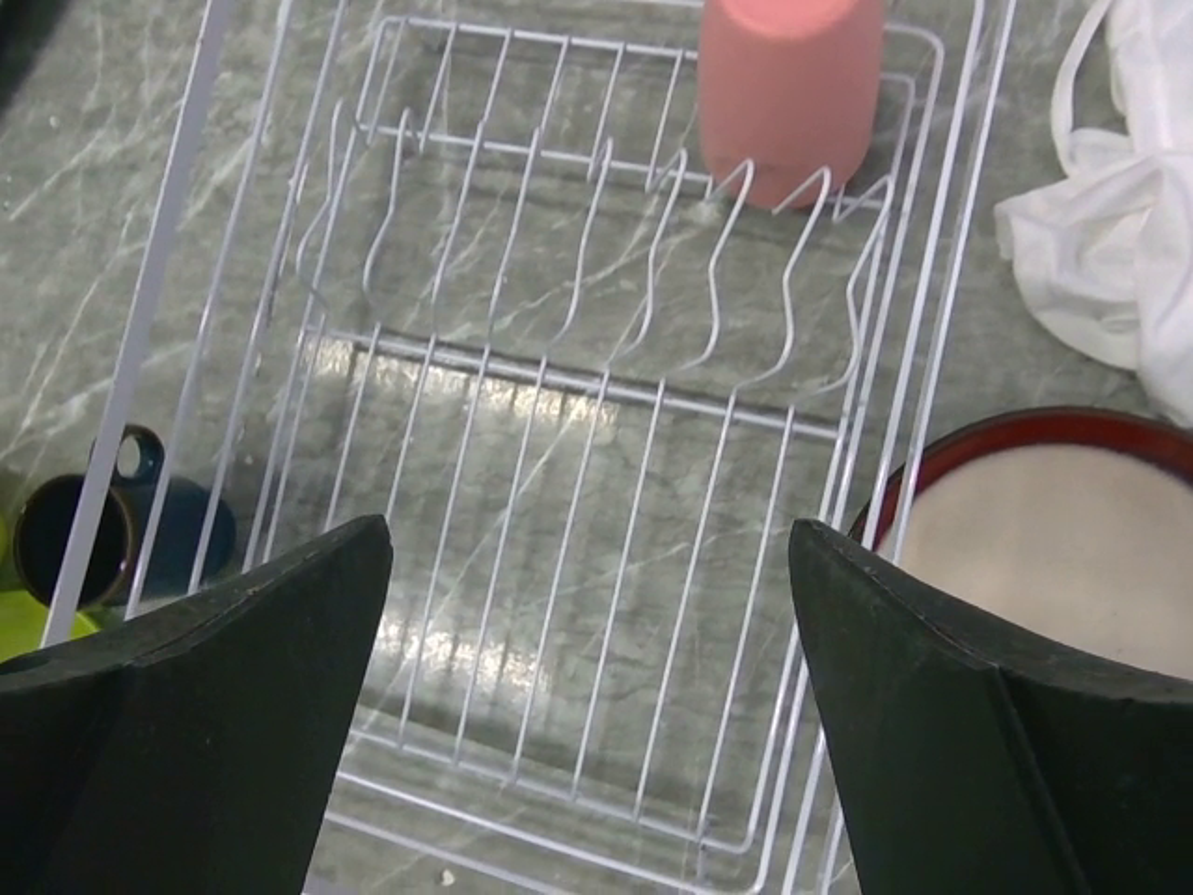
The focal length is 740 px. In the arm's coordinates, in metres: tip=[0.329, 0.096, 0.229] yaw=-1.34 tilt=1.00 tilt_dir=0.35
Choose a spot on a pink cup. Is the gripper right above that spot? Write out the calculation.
Pink cup: at (789, 66)
Going straight down, the gripper lands at: (688, 528)
Offset right in the image ≈ 0.049 m
Offset up in the image ≈ 0.160 m
Image right, in the arm's axes = (cos(yaw), sin(yaw)) = (cos(-1.34), sin(-1.34)) = (0.229, -0.973)
Image up, in the arm's axes = (-sin(yaw), cos(yaw)) = (0.973, 0.229)
Move = offset right × image right + offset up × image up = 0.049 × (0.229, -0.973) + 0.160 × (0.973, 0.229) = (0.167, -0.011) m
Target = tip + move = (0.329, 0.096) + (0.167, -0.011) = (0.496, 0.085) m
Distance to move = √(0.167² + (-0.011)²) = 0.167 m
Lined up (within 0.02 m)? 0.167 ≥ 0.02, so no
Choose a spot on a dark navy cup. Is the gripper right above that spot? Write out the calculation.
Dark navy cup: at (47, 517)
Going straight down, the gripper lands at: (688, 528)
Offset right in the image ≈ -0.296 m
Offset up in the image ≈ 0.005 m
Image right, in the arm's axes = (cos(yaw), sin(yaw)) = (cos(-1.34), sin(-1.34)) = (0.229, -0.973)
Image up, in the arm's axes = (-sin(yaw), cos(yaw)) = (0.973, 0.229)
Move = offset right × image right + offset up × image up = -0.296 × (0.229, -0.973) + 0.005 × (0.973, 0.229) = (-0.063, 0.289) m
Target = tip + move = (0.329, 0.096) + (-0.063, 0.289) = (0.266, 0.385) m
Distance to move = √((-0.063)² + 0.289²) = 0.296 m
Lined up (within 0.02 m)? 0.296 ≥ 0.02, so no
